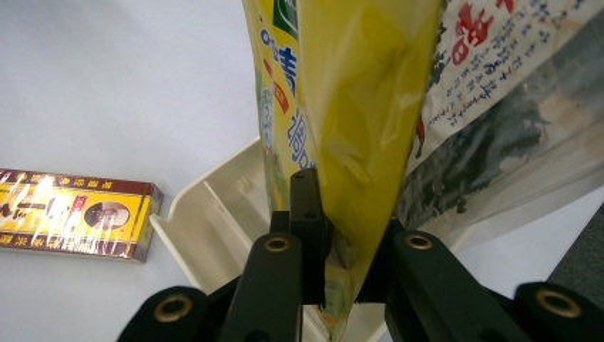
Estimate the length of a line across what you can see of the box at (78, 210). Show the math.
Real span ≈ 5.8 cm
Edge pixels: (75, 252), (82, 177)
Span in the image = √((82 - 75)² + (252 - 177)²) = 75 px
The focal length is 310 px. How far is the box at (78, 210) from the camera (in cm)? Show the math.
Distance = focal length × real span / span in the image = 310 × 5.8 / 75 = 24.0 cm
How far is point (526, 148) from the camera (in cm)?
10.3
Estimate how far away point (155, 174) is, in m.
0.272
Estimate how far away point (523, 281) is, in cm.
25.8
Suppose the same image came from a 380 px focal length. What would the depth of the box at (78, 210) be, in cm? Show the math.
Distance = focal length × real span / span in the image = 380 × 5.8 / 75 = 29.4 cm
